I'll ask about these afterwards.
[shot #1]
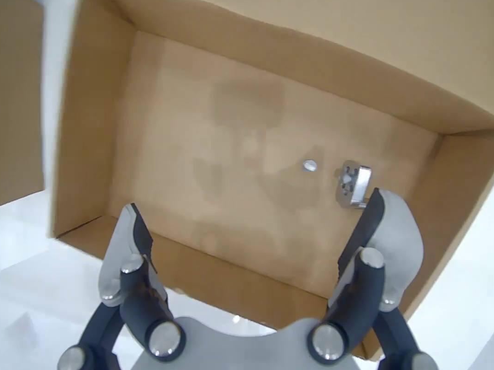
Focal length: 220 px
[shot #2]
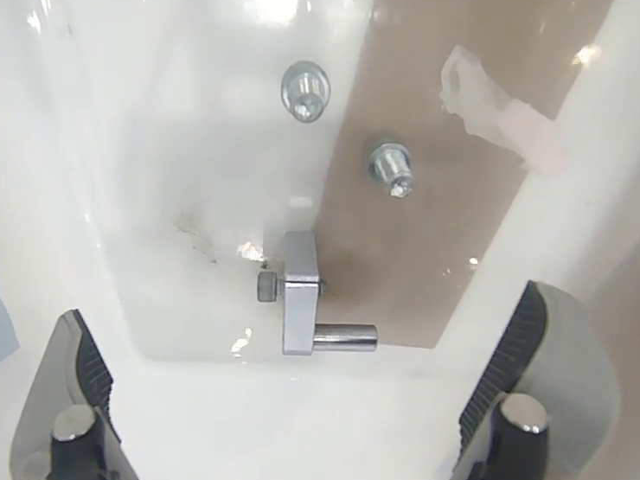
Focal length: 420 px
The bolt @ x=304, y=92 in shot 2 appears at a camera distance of eleven centimetres.
